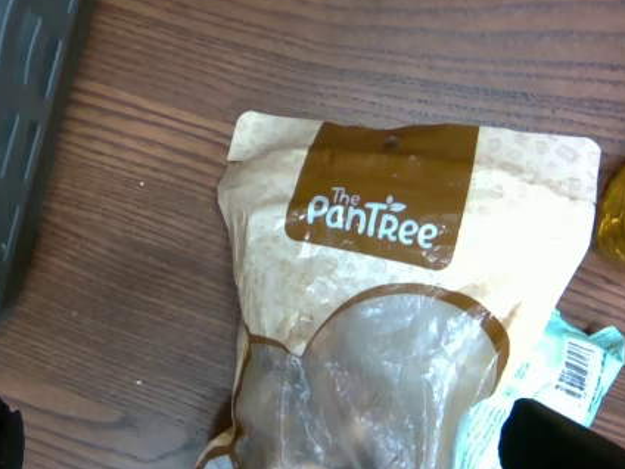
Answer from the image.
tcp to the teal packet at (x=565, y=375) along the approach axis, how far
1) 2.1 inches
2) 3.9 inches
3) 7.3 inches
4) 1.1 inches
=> 2) 3.9 inches
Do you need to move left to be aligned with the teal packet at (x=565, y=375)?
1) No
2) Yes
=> 1) No
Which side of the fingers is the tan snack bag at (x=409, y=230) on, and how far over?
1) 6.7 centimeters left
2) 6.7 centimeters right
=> 2) 6.7 centimeters right
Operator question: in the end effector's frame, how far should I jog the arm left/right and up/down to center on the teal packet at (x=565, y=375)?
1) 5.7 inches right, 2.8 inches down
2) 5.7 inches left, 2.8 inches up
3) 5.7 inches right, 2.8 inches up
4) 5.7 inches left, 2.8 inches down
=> 1) 5.7 inches right, 2.8 inches down
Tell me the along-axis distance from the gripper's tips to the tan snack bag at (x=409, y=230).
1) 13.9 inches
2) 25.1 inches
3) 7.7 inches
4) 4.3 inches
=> 4) 4.3 inches
